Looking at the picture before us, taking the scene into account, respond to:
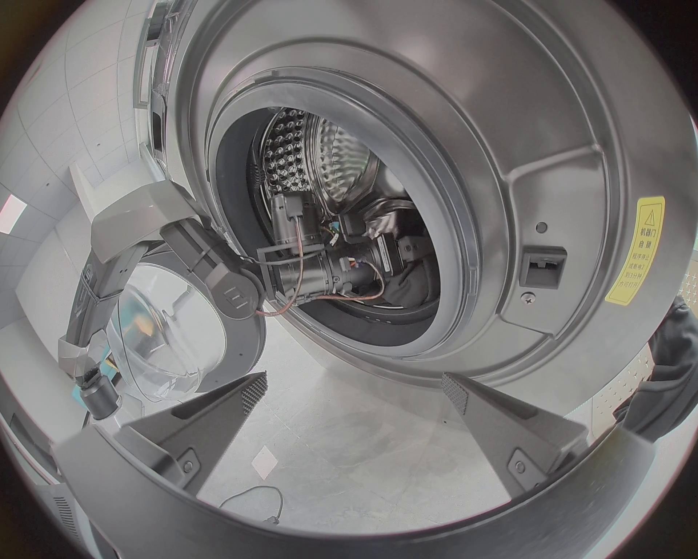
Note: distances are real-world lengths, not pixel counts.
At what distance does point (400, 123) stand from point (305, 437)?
67.0 cm

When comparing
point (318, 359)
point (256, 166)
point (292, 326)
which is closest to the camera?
point (256, 166)

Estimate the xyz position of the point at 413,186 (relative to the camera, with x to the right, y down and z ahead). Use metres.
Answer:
(0.029, -0.042, 0.079)

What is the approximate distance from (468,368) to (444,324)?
2.96 inches

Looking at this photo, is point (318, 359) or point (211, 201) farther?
point (318, 359)

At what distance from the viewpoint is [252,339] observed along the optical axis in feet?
1.194

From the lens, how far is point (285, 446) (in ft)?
1.429

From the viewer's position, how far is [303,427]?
0.473 m

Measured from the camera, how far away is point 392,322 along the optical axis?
27.3 centimetres

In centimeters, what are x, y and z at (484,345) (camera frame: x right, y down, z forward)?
(10.6, 5.3, 12.4)

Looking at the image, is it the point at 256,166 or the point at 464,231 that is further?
the point at 256,166

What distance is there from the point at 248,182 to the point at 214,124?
118 millimetres

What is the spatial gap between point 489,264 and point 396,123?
0.081 m

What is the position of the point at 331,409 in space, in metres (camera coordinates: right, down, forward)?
(-0.053, 0.393, 0.495)

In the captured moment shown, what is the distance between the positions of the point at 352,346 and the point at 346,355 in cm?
5.1

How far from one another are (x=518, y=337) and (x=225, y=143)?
0.928ft

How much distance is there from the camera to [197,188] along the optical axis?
226 millimetres

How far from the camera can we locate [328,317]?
1.038ft

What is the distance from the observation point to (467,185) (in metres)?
0.068

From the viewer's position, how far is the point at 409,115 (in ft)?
0.198

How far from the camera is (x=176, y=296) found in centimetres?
25.6

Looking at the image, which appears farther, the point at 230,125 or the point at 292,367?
the point at 292,367

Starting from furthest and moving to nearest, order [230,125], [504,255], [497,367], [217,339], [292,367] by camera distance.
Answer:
1. [292,367]
2. [217,339]
3. [497,367]
4. [230,125]
5. [504,255]
